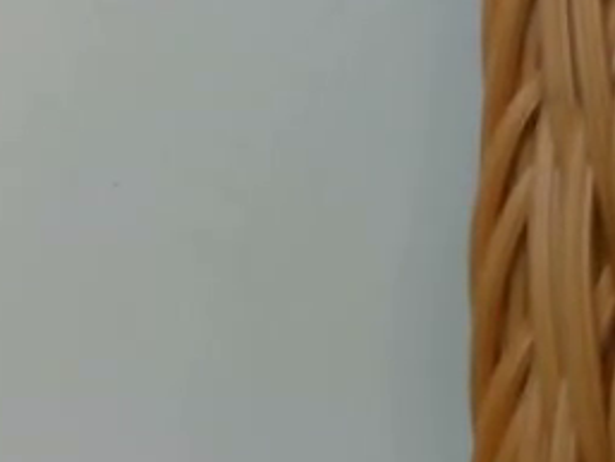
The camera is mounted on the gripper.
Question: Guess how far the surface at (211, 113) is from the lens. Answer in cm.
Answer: Maybe 31.2 cm.

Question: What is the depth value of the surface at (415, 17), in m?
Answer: Looks like 0.343 m.

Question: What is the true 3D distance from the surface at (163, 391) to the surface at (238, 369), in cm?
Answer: approx 1.8 cm

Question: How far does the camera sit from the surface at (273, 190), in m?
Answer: Close to 0.318 m.

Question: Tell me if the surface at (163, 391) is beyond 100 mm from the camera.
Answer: yes

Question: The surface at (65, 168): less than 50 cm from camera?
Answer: yes

